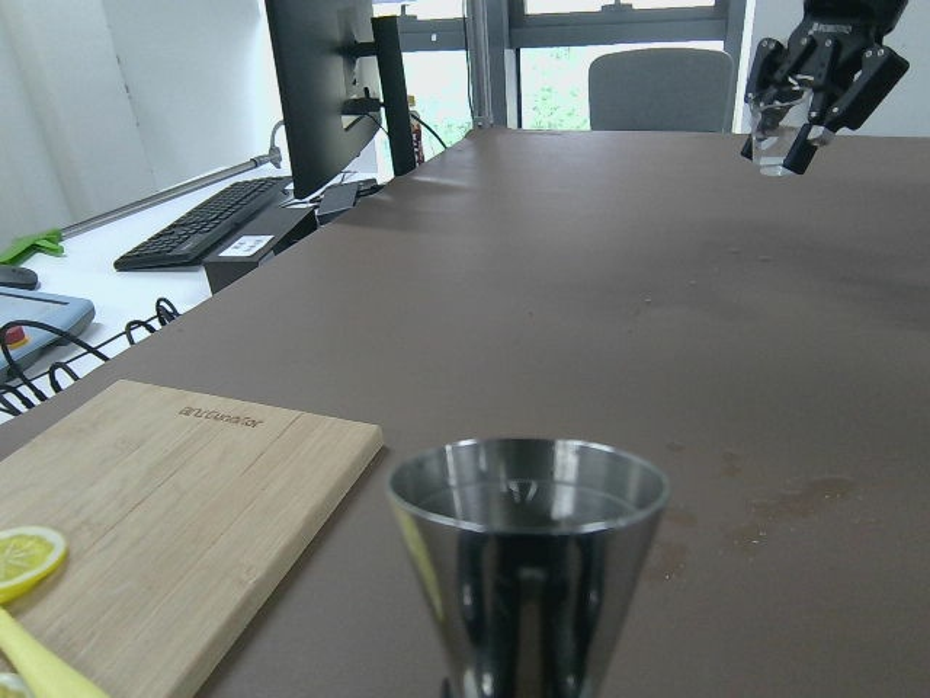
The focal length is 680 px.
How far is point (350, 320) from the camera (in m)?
0.660
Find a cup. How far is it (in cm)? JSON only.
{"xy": [526, 562], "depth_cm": 9.5}
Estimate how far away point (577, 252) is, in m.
0.775
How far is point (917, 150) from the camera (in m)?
1.058
